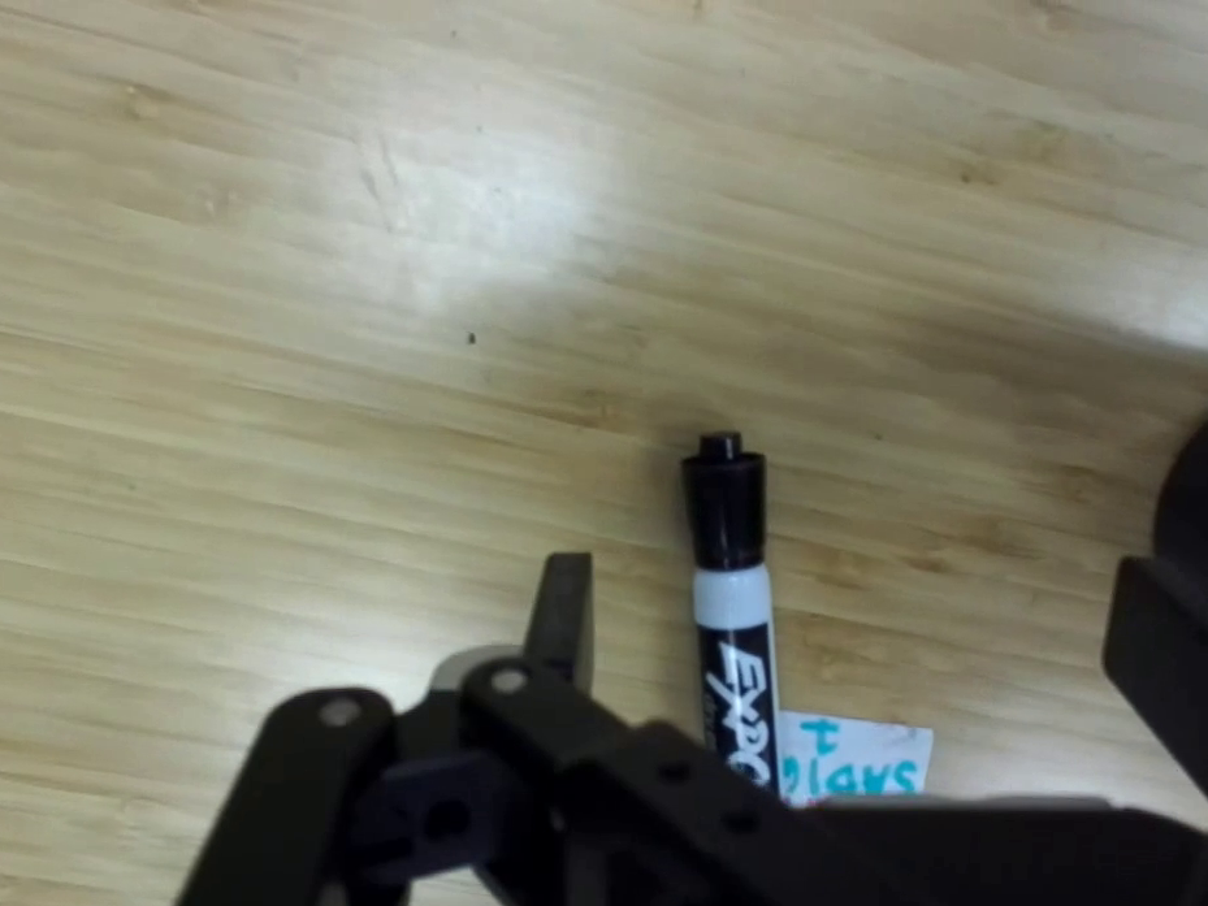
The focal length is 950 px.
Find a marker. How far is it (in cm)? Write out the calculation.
Position in the image: (722, 469)
Opposite edges: (694, 615), (771, 610)
Apparent size = √((771 − 694)² + (615 − 610)²) = 77 px
True size ≈ 1.6 cm
Depth = focal length × true size / apparent size = 950 × 1.6 / 77 = 19.7 cm
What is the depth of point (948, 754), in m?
0.229
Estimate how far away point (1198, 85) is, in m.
0.204
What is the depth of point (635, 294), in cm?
20.1
